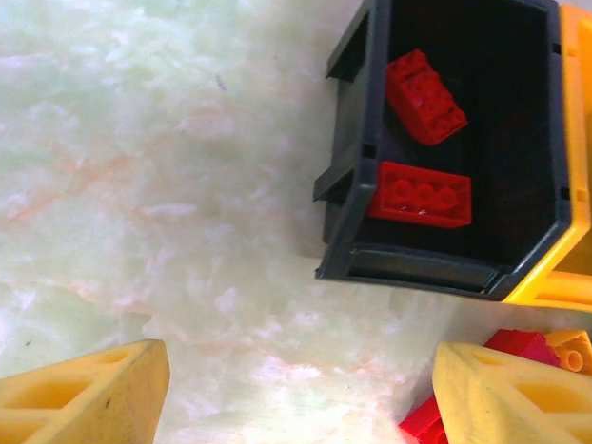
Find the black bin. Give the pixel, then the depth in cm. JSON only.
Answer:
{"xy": [345, 182], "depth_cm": 18.9}

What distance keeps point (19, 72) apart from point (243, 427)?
23.8 centimetres

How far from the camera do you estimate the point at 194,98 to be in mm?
236

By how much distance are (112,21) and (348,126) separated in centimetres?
16.2

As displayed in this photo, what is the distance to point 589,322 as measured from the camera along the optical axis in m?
0.283

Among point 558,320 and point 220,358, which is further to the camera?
point 558,320

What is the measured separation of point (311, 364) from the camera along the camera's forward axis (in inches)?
8.80

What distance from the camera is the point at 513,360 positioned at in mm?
77

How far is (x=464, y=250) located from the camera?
0.826ft

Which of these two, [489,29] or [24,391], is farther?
[489,29]

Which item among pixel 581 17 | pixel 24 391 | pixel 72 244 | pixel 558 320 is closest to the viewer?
pixel 24 391

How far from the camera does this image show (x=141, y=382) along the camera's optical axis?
8.0 cm

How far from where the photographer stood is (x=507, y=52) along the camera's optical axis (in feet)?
0.801

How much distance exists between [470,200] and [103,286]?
0.228 meters

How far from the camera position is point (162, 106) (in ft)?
0.753

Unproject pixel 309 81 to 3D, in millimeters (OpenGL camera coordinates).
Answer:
(10, 98, -259)

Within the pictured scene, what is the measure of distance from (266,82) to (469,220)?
16.1 cm

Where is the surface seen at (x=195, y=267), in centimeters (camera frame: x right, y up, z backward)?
(-5.8, -2.6, -21.7)
